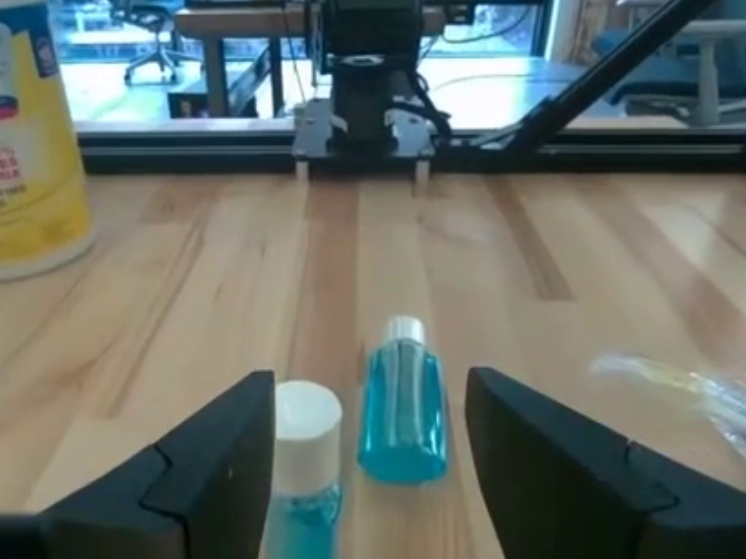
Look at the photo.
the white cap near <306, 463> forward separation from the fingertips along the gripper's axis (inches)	1
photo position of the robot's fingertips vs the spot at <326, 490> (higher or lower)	higher
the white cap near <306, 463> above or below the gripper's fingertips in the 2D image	below
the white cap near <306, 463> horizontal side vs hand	left
